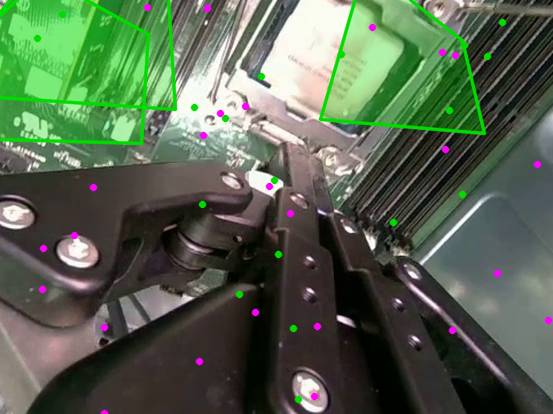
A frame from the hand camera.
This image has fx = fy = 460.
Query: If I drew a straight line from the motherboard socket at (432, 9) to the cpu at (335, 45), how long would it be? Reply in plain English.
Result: Around 3.7cm, point to point.
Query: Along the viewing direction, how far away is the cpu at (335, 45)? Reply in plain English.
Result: I'd say 16.9cm.
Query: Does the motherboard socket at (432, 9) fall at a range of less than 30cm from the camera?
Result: Yes.
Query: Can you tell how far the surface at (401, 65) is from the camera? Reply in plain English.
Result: Close to 17.8cm.
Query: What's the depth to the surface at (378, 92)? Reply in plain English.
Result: The camera is 18.3cm from the surface at (378, 92).
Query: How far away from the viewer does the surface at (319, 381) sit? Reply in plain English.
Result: About 6.8cm.
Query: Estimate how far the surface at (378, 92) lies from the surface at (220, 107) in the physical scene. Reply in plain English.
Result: About 6.4cm.
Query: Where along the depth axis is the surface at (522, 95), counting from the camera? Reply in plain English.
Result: Looks like 18.7cm.
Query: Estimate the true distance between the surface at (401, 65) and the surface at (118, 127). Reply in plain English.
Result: Around 11.3cm, point to point.
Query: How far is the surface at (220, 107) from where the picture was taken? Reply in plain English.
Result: About 18.4cm.
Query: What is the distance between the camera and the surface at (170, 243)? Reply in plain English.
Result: 11.3cm, roughly.
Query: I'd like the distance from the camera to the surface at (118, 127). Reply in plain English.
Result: 17.5cm or so.
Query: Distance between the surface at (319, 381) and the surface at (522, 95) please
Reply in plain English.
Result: Roughly 16.8cm in a straight line.
